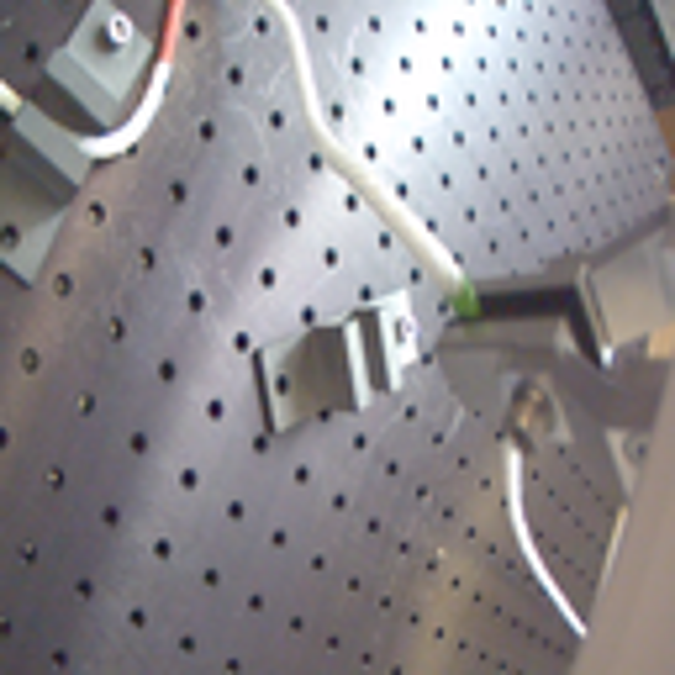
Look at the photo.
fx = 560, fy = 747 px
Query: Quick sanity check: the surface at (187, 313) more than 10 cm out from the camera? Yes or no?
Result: yes
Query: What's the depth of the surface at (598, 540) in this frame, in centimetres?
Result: Its depth is about 42.7 cm.
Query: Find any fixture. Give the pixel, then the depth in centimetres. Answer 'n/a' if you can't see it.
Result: (340, 371), 23.7 cm
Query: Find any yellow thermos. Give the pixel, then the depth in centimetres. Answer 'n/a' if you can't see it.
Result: n/a
